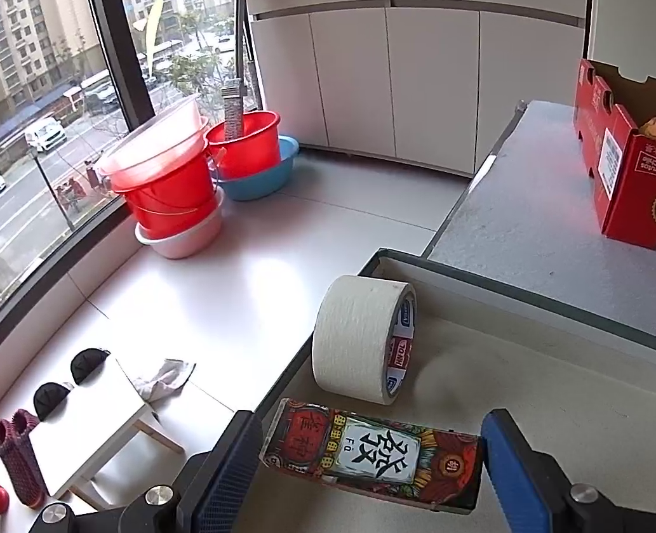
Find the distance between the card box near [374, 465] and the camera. Roughly 9.9 centimetres from the viewpoint.
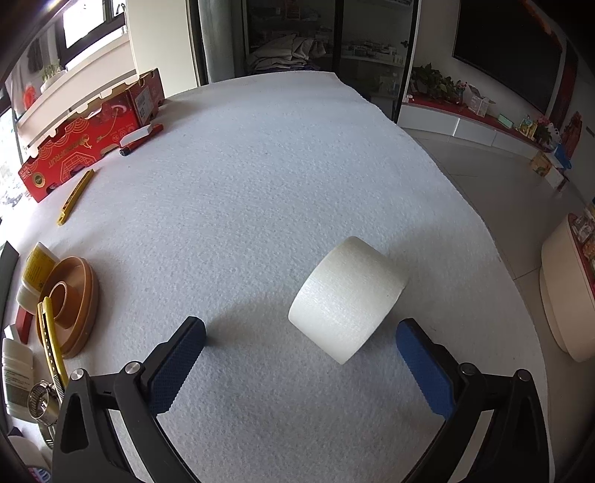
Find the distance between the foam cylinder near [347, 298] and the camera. Roughly 7.6 centimetres from the viewpoint.
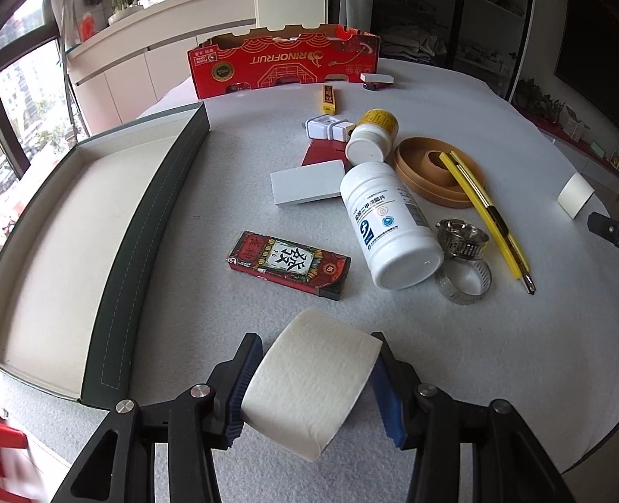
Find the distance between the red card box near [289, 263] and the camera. Roughly 13.9 centimetres from the viewpoint.
